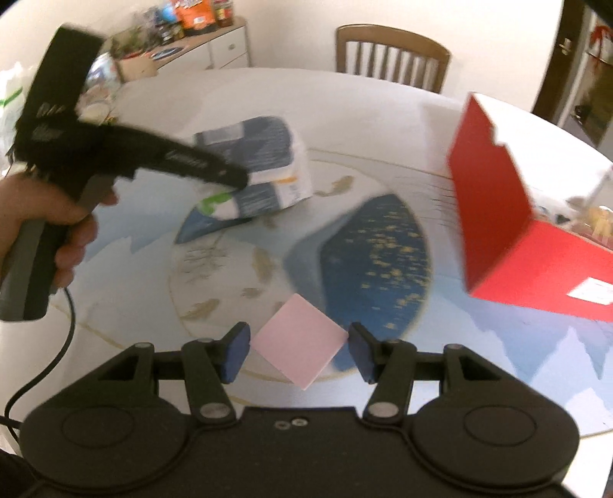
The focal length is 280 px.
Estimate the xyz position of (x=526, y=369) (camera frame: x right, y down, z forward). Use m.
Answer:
(0.199, 0.094, 0.179)

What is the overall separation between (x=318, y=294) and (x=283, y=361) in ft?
0.340

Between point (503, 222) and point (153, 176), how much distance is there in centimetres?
38.5

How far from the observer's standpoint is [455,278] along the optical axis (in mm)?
232

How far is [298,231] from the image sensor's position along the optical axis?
0.265 metres

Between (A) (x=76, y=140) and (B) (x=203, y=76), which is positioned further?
(B) (x=203, y=76)

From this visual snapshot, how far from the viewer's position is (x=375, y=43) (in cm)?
82.9

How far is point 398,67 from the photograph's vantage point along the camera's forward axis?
0.889 meters

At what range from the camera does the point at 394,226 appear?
26.5 cm

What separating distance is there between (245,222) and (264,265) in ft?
0.180

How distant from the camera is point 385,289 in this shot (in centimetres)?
23.0

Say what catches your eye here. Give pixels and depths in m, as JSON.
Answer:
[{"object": "red box", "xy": [513, 215], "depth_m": 0.158}]

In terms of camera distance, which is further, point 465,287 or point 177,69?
point 177,69

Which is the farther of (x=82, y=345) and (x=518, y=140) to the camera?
(x=518, y=140)

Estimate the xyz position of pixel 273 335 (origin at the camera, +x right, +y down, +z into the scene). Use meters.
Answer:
(-0.013, 0.035, 0.136)

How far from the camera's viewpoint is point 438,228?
264mm

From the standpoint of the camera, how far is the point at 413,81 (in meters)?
0.903

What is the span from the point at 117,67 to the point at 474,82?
1283 mm
